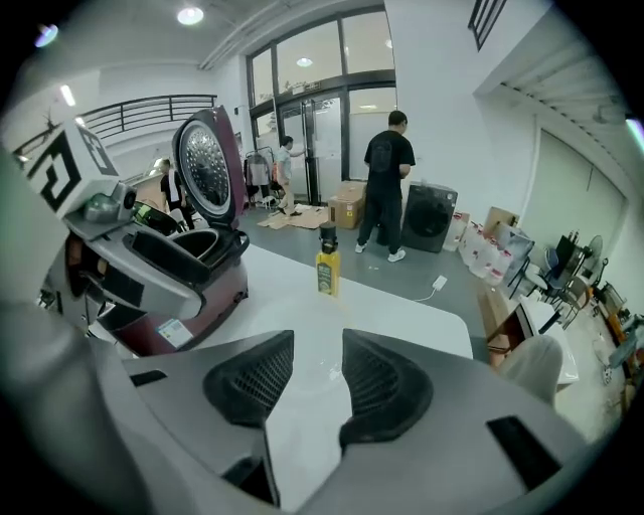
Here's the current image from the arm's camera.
[request] How far off is the point at x=435, y=225 from whoever took this picture, in feet? Number only.
[reply] 5.3
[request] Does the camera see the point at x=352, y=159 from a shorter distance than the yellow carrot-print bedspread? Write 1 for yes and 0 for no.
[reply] not in the image
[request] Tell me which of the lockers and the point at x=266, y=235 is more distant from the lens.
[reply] no lockers in this image
[request] Compute the depth of the yellow bottle in camera coordinates. Use feet. Number only.
[reply] 1.1
[request] Estimate the distance from the camera to the point at x=347, y=300. Use feet. Number only.
[reply] 1.3
